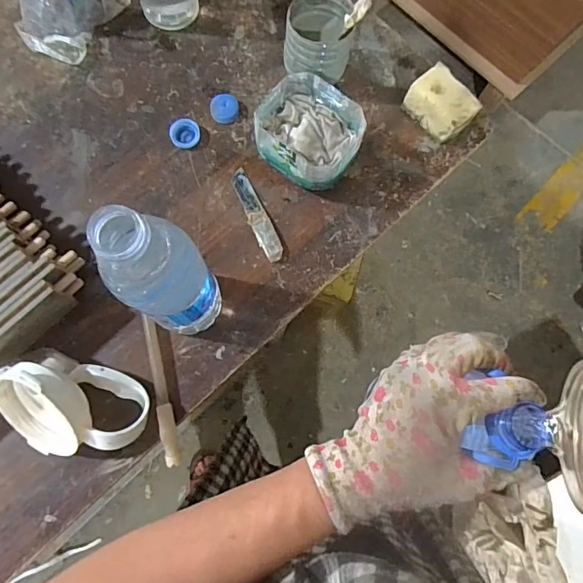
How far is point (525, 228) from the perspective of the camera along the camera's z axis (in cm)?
133.1

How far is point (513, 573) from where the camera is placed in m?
0.854

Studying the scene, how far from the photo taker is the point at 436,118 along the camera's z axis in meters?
0.475

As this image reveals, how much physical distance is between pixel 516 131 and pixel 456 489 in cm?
140.2

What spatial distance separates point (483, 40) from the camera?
4.258 ft

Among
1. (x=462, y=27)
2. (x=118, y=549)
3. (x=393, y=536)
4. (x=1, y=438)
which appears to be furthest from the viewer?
(x=462, y=27)

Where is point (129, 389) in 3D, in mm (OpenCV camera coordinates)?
(-145, 87, 413)

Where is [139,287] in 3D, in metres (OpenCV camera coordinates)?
(-0.098, -0.003, 0.291)

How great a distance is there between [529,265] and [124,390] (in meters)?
1.241

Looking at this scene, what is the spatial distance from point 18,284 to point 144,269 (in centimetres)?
17.2

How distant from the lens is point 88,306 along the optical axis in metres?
0.440

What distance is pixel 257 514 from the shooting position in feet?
0.947

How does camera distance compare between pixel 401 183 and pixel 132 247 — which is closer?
pixel 132 247

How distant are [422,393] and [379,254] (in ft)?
3.412

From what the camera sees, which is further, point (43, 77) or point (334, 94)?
point (43, 77)

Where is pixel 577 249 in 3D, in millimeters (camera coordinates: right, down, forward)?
(825, -123, 1306)

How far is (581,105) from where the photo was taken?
4.728 ft

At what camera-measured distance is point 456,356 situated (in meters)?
0.294

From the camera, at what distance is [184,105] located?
491 millimetres

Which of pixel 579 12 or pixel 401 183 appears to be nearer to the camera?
pixel 401 183

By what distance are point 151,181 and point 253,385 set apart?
0.826 m

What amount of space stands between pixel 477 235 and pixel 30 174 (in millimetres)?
1180

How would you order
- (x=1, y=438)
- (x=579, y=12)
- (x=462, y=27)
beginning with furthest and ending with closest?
(x=462, y=27) → (x=579, y=12) → (x=1, y=438)
